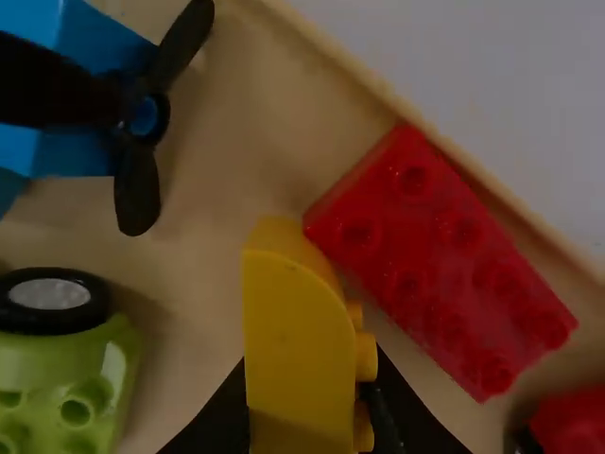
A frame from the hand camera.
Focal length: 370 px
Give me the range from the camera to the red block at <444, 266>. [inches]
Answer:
3.6 in
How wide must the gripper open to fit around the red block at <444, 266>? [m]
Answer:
0.035 m
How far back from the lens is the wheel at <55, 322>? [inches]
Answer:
3.6 in
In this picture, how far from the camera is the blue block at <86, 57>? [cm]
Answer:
6.6 cm
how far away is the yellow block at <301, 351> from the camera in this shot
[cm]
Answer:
6.7 cm
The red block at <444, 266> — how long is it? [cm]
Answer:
7.1 cm
